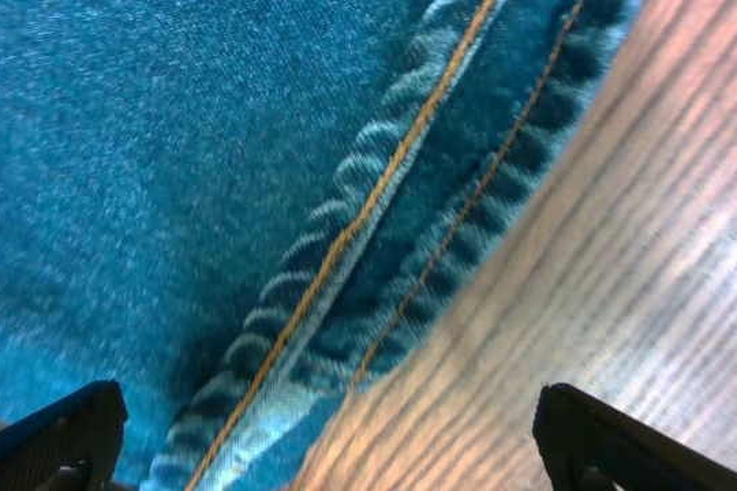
[request] How much reach is still needed along the approach axis to get level with the jeans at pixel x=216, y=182 in centimetres?
[reply] 3.7 centimeters ahead.
[request] Is the jeans positioned to the left or right of the gripper in this frame?
[reply] Left for the jeans.
